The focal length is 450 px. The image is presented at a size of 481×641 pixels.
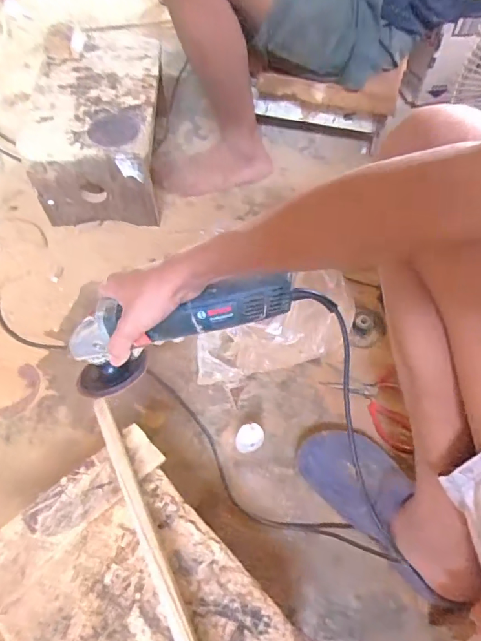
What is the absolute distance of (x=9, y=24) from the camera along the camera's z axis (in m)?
1.37

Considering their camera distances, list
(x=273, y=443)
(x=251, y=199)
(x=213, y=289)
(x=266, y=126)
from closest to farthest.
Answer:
(x=213, y=289) → (x=273, y=443) → (x=251, y=199) → (x=266, y=126)

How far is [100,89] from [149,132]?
0.525 feet

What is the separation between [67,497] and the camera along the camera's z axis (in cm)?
50.1

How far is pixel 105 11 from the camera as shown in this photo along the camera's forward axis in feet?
4.89

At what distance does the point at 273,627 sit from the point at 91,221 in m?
0.76

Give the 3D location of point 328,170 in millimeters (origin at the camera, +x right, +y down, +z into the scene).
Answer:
(208, -353, 1066)

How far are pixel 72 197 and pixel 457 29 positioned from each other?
2.972 ft

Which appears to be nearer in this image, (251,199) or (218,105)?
(218,105)

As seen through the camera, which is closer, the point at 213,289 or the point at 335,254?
the point at 335,254

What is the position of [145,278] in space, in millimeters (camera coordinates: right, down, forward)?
(-98, -43, 470)

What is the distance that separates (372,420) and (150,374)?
375 mm

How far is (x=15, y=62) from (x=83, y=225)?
66.7 cm

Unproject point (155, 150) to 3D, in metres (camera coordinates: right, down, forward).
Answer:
(-0.200, -0.398, 1.062)

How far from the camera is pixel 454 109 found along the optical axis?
1.290 feet

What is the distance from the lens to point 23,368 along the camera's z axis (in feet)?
2.53

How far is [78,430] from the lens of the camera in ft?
2.35

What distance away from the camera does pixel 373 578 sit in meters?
0.62

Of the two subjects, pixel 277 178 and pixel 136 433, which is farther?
pixel 277 178

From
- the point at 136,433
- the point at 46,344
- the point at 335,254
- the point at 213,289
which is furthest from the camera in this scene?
the point at 46,344

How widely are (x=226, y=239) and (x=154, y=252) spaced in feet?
1.75

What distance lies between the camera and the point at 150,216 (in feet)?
3.00

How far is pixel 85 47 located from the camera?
938 mm
